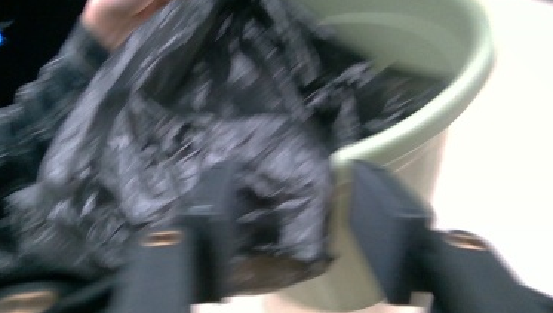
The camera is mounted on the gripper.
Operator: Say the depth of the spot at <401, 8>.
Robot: About 23.0 centimetres
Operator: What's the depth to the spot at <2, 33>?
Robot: About 103.5 centimetres
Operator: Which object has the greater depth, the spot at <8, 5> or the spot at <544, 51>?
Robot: The spot at <8, 5>
